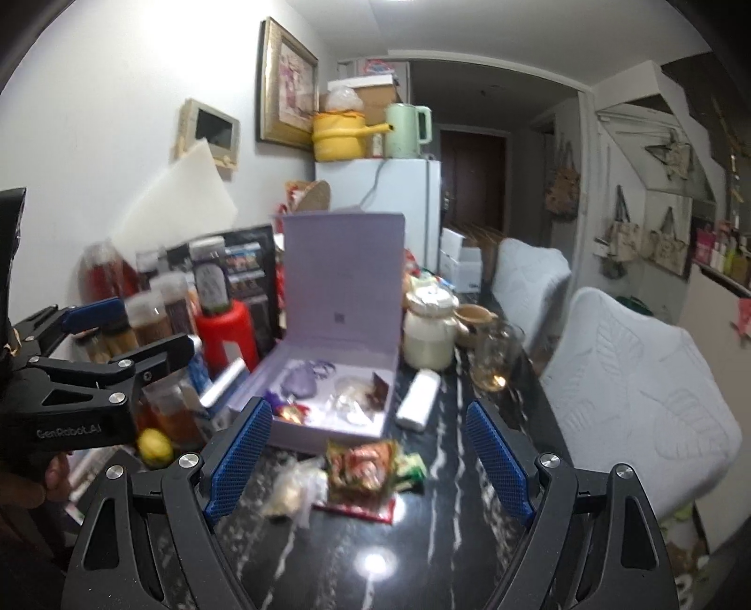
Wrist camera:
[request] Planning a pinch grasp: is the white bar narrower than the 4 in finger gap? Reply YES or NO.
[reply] YES
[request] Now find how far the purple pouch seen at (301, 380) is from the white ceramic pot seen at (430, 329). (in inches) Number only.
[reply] 9.4
